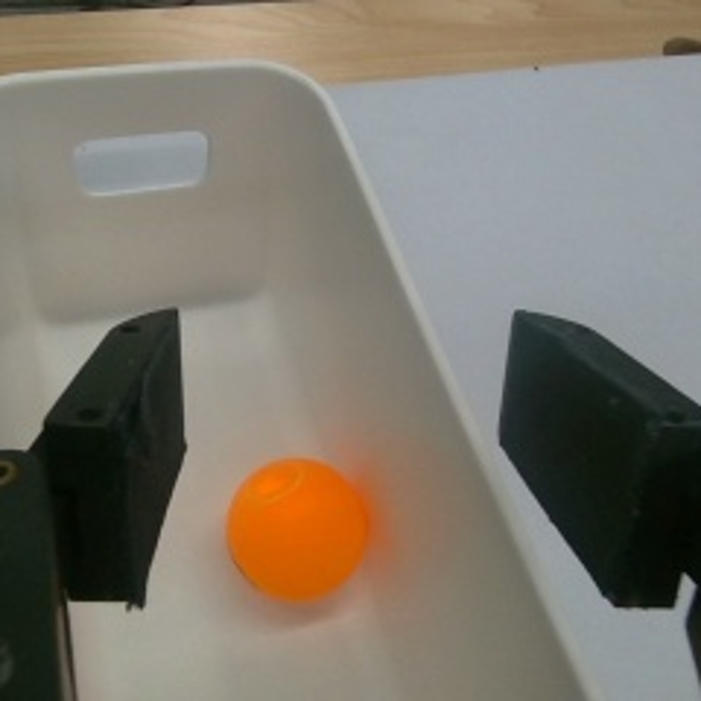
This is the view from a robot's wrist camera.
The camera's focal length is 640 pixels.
* **width of the orange ball near [299, 530]:** 2 inches
* **the white bin near [13, 188] observed depth:** 7 inches
* **depth reading for the orange ball near [299, 530]:** 7 inches
